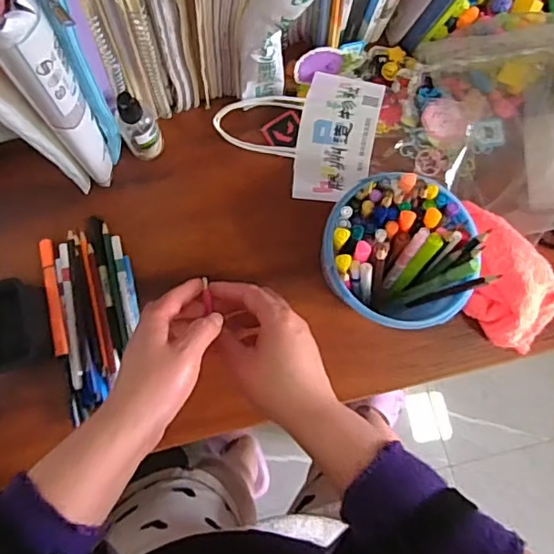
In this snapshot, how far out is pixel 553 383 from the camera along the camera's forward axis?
1.422 m

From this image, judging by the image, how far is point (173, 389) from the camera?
41.1cm

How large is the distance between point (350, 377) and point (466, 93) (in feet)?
1.114

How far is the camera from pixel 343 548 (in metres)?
0.434

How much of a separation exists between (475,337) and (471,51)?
0.309 meters

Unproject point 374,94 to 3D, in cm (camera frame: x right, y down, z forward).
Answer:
(10.5, -19.8, 56.6)

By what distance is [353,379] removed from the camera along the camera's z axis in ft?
1.985

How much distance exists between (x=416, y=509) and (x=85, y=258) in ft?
1.259

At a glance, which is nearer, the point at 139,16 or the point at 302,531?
the point at 139,16

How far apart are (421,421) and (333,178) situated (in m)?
1.024

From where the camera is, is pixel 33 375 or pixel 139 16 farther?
pixel 33 375

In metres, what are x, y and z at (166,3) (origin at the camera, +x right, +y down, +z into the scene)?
(-0.083, -0.204, 0.370)

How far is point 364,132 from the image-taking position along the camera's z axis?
0.550 meters

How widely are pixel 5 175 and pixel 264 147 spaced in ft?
0.974

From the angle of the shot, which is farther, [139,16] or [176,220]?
[176,220]

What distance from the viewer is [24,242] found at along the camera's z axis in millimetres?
586

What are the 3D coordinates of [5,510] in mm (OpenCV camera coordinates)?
(-170, 141, 360)

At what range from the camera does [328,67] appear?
0.582 m

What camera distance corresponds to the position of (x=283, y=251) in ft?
1.967

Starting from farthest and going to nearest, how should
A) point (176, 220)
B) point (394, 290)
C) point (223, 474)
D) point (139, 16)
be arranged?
1. point (223, 474)
2. point (176, 220)
3. point (394, 290)
4. point (139, 16)

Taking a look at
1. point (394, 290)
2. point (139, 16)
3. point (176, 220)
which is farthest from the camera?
point (176, 220)

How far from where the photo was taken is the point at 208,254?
1.993 ft

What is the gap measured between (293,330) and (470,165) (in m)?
0.310
